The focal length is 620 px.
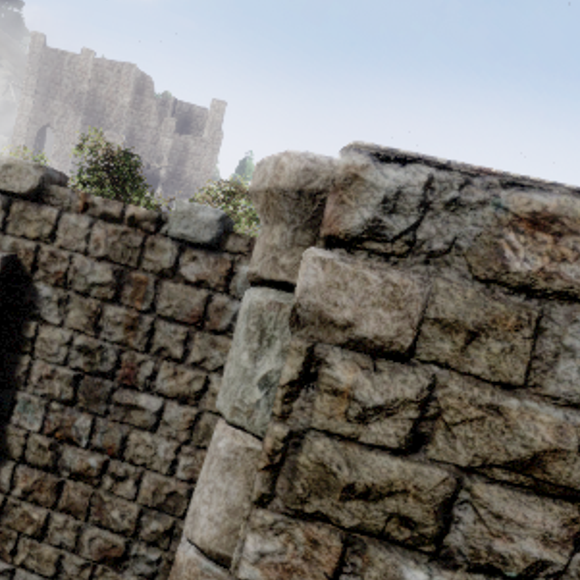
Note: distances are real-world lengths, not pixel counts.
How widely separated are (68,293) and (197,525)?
5375 mm

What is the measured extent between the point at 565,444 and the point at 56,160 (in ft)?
219

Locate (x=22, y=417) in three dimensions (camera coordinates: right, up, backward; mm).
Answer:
(-3482, -1639, -7458)

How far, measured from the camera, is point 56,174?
304 inches

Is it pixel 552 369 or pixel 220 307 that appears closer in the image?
pixel 552 369

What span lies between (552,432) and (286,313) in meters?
1.06

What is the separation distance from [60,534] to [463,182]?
23.7 ft

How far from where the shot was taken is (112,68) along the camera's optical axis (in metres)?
63.3

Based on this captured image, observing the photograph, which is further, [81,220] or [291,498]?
[81,220]

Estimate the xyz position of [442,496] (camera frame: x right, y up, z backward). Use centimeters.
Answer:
(53, -74, -223)

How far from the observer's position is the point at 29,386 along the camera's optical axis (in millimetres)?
7455

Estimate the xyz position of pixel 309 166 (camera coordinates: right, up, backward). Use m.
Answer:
(0.06, 0.47, -2.55)

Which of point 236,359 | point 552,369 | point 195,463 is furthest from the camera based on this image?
point 195,463

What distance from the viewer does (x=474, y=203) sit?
2245mm

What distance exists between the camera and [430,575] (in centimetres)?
223

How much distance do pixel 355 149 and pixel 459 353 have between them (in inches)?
31.1

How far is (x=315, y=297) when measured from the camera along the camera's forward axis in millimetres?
2233

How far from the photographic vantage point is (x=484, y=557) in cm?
223

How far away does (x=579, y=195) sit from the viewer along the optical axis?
7.33ft

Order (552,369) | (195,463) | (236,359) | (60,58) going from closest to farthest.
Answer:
(552,369), (236,359), (195,463), (60,58)

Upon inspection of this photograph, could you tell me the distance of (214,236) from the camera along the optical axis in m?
7.27

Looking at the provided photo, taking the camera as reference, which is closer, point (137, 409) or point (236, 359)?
point (236, 359)

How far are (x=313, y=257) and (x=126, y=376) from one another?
18.7 ft
